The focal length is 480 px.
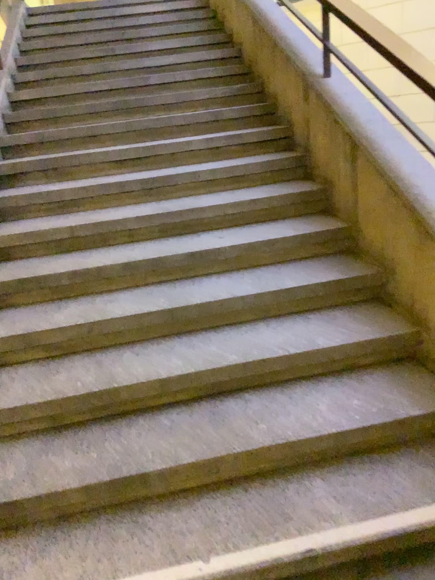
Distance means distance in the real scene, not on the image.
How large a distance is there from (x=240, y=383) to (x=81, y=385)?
64 centimetres

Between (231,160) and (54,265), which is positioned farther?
(231,160)

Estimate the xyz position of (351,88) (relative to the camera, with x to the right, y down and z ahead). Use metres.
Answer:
(0.74, -1.07, 2.62)

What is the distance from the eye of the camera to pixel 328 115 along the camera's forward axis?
254cm

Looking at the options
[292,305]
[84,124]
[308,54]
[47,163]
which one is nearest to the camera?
[292,305]

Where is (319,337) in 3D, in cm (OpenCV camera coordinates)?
(44, 23, 204)

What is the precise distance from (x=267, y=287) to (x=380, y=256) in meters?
0.55

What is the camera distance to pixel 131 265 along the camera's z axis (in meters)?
2.40

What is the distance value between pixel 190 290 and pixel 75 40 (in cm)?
349

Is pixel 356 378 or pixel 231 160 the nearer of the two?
pixel 356 378

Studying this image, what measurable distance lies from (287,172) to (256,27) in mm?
1327

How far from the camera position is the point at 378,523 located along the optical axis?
149 cm

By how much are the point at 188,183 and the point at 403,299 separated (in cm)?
152

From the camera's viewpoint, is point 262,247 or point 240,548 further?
point 262,247

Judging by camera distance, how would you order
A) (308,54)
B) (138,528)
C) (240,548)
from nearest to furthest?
(240,548), (138,528), (308,54)

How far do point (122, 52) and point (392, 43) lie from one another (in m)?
2.98

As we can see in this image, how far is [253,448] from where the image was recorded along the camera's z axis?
1.70m

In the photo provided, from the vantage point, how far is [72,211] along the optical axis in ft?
9.21

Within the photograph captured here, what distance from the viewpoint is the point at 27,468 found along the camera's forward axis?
168cm

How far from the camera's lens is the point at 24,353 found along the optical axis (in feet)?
6.95

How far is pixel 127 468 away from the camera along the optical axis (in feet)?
5.42

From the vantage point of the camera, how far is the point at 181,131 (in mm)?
3363

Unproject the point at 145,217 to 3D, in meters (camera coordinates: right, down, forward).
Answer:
(-0.40, -0.37, 2.69)
